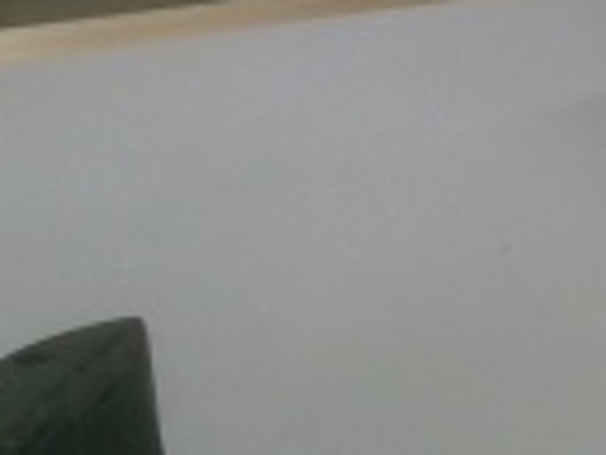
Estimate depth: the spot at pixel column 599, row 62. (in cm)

Roughly 42.4 cm.

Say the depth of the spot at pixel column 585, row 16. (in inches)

Approximately 18.8 in.

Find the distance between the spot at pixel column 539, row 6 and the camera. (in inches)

That's 19.2 in.

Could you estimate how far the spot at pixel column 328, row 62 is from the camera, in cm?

That's 41.7 cm.

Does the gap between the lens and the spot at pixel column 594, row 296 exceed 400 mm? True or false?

false

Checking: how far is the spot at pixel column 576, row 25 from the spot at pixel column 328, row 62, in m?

Roughly 0.132 m in a straight line.

